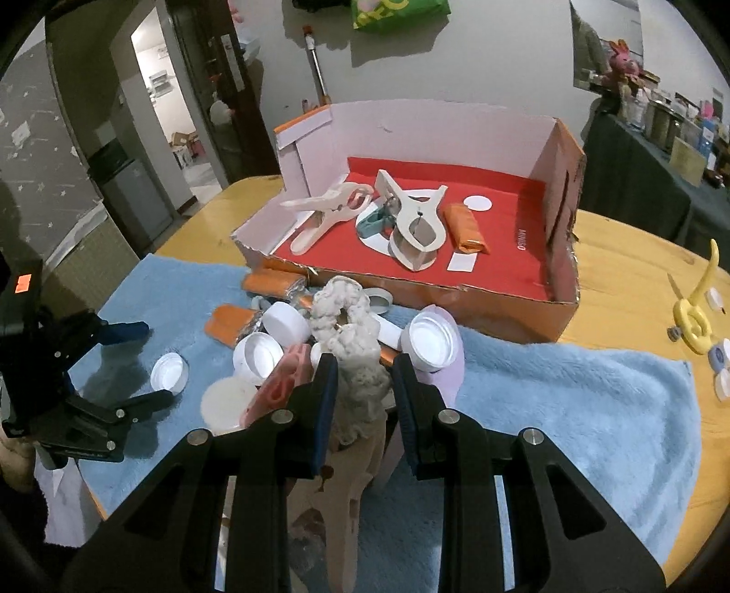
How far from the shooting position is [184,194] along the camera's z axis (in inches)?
93.04

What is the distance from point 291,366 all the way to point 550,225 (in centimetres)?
25.6

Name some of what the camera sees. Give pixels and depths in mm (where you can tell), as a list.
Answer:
- orange packet (466, 228): 236 mm
- orange cardboard box (502, 315): 153 mm
- cream fuzzy scrunchie (347, 329): 132 mm
- yellow hook (696, 315)

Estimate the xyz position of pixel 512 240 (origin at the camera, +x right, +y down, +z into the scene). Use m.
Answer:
(0.141, -0.048, 0.237)

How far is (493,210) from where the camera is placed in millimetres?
272

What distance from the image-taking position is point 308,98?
1.048 meters

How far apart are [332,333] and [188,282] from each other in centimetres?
23.8

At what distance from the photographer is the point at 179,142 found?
3600 millimetres

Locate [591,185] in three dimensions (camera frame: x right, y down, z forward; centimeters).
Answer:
(80.2, -36.9, 69.4)

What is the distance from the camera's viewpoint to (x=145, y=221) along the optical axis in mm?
2064

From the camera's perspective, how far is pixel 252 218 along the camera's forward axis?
0.255 metres

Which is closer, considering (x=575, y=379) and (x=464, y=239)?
(x=575, y=379)

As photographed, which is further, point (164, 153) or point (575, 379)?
point (164, 153)

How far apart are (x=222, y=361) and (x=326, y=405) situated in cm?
15.7

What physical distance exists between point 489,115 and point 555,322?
0.746ft

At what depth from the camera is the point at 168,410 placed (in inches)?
7.04

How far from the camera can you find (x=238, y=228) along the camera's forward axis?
0.799ft

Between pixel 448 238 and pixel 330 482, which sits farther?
pixel 448 238
